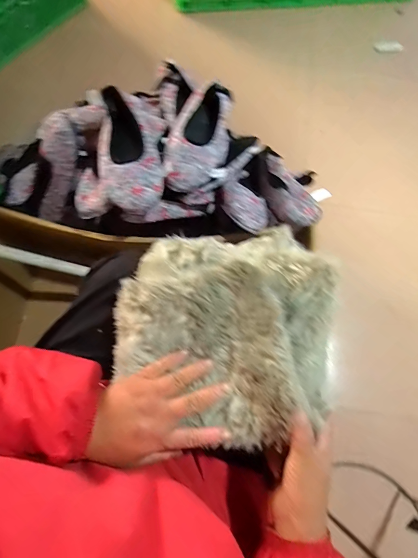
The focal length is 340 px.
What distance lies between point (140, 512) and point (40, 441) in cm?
11.7

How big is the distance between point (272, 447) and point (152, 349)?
0.615ft

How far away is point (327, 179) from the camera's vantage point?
46.76 inches

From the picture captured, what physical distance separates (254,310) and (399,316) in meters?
0.830

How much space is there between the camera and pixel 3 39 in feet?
3.756

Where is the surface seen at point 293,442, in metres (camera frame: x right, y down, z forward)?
(0.086, 0.166, 0.345)

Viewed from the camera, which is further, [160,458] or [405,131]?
[405,131]

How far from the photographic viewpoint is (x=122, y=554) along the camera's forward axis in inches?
9.15

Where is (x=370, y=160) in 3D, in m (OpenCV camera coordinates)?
(0.566, -0.414, 1.192)

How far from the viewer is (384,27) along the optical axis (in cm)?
135.9

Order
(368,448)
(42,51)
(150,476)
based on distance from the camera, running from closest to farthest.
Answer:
(150,476)
(368,448)
(42,51)

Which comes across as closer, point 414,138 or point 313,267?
point 313,267

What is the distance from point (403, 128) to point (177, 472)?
4.381ft

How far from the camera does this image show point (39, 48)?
1.237m

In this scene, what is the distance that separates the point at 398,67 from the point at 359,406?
1247mm

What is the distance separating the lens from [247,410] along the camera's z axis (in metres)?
0.371

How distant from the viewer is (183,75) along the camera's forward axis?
2.295 ft

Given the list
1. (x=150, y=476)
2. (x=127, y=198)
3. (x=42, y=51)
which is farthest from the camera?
(x=42, y=51)

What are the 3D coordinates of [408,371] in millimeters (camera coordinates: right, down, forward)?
(559, 259, 953)

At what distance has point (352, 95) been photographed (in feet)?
4.057

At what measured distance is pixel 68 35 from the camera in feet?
4.214

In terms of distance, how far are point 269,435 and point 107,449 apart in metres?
0.170

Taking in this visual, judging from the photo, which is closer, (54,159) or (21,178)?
(54,159)
